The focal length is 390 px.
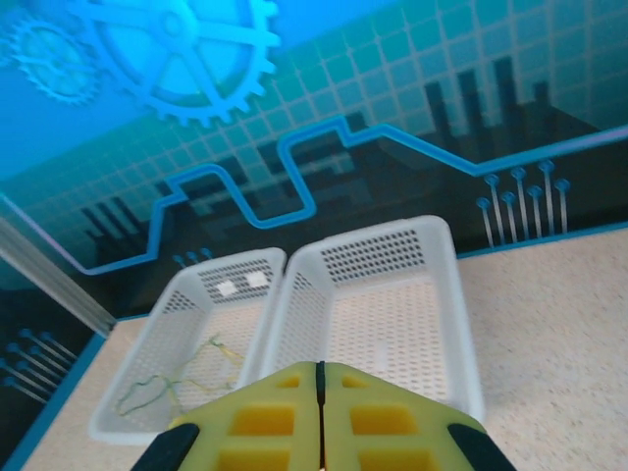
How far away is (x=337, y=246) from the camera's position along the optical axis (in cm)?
65.4

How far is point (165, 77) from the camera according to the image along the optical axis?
55.2 cm

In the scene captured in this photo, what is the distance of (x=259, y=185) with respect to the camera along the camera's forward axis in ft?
2.129

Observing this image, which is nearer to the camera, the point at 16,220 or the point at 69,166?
the point at 69,166

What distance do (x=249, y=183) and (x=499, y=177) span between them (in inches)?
15.45

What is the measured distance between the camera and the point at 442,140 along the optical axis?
0.547 metres

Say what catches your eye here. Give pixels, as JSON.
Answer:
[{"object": "loose cable", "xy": [168, 388]}]

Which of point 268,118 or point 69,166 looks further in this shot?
point 69,166

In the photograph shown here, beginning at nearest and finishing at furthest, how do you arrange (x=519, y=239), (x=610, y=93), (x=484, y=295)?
(x=610, y=93) < (x=484, y=295) < (x=519, y=239)

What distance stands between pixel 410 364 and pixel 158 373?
1.440 ft

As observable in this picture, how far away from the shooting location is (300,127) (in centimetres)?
56.9

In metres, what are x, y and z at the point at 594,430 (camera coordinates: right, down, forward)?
(0.291, 0.200, 0.398)

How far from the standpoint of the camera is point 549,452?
15.70 inches

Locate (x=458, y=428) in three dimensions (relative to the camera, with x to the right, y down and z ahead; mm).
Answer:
(23, 30, 61)

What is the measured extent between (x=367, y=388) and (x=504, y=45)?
510mm

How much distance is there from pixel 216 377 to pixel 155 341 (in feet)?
0.429

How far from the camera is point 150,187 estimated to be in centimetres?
68.9

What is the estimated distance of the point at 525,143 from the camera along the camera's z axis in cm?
52.8
